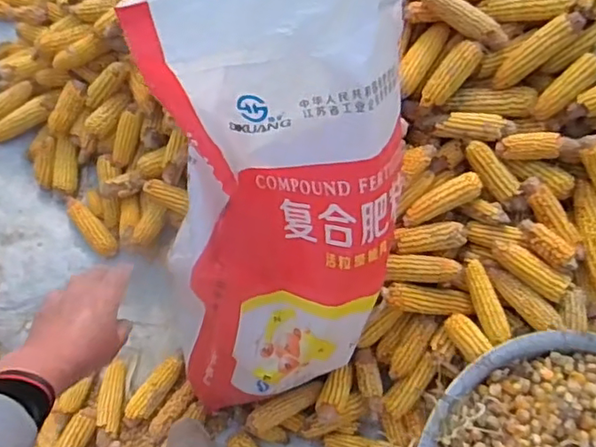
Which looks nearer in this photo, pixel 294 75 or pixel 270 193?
pixel 294 75

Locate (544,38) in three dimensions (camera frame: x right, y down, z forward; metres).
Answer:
(0.452, -0.341, 1.093)

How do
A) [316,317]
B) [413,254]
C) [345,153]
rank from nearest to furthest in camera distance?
[345,153], [316,317], [413,254]

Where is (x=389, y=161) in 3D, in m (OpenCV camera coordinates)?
(0.142, -0.097, 0.925)

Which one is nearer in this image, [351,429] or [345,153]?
[345,153]

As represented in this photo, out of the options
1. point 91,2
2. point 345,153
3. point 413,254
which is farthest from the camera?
point 91,2

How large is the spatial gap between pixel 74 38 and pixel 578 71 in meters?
1.08

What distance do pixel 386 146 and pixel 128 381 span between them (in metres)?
0.80

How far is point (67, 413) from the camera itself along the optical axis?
127.8cm

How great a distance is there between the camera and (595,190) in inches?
42.51

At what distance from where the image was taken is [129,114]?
4.324 feet

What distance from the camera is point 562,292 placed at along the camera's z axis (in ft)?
3.53

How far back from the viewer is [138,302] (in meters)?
1.36

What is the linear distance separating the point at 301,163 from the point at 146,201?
0.54 meters

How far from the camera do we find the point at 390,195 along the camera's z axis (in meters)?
0.95

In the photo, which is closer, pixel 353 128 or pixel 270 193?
pixel 353 128

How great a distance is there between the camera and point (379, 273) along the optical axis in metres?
0.99

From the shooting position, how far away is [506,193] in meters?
1.12

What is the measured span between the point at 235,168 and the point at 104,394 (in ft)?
2.12

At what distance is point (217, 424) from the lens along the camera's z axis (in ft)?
4.24

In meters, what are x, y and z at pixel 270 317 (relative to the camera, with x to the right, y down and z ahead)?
(-0.049, 0.161, 1.021)

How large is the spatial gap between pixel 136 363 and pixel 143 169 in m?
0.43

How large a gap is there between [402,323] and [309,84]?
1.890 ft
